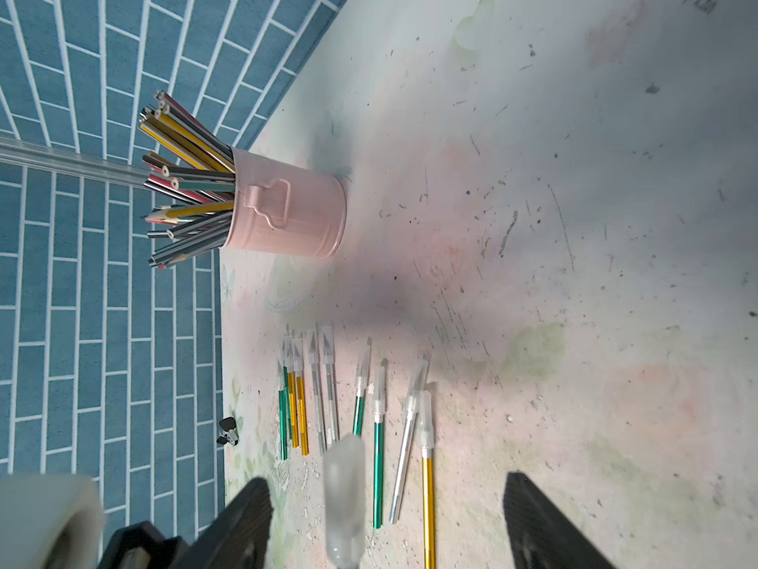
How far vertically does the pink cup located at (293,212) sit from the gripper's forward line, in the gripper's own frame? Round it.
Up by 2 cm.
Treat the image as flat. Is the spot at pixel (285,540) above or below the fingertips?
Below.
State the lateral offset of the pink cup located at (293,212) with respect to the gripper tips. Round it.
Left by 9 cm.
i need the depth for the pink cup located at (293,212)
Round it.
About 32 cm.
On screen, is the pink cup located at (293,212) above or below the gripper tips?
Above.
